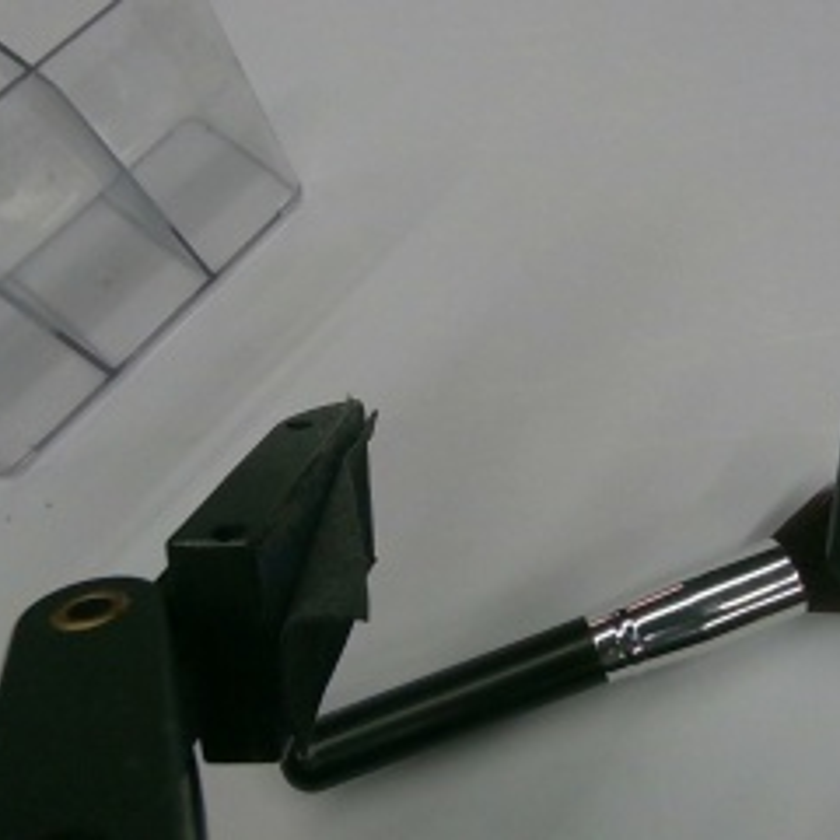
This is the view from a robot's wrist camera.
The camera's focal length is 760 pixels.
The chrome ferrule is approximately 1.5 cm in width.
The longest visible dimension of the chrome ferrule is 5.1 cm.
